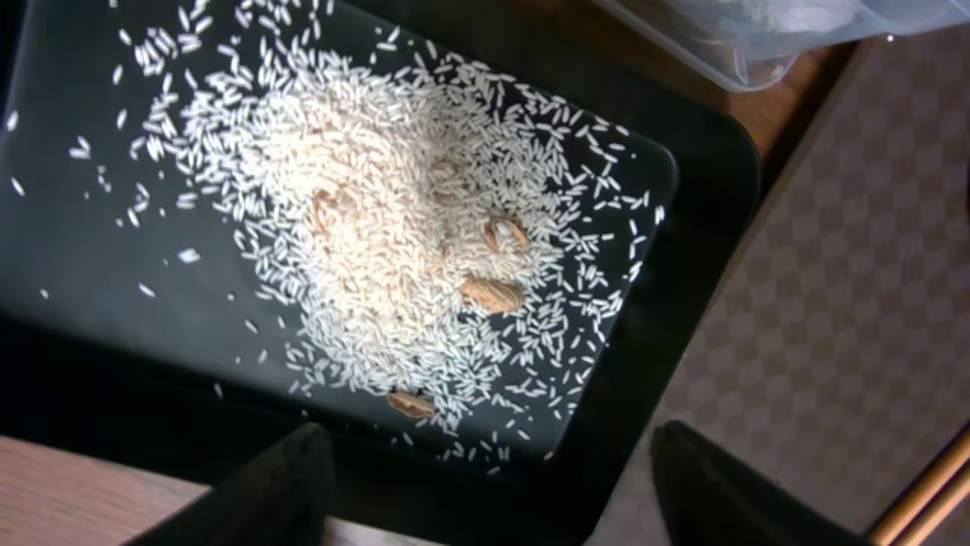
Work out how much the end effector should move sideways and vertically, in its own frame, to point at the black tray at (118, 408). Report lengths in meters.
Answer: Left by 0.139m; down by 0.054m.
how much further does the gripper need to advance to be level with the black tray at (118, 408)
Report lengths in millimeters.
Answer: 71mm.
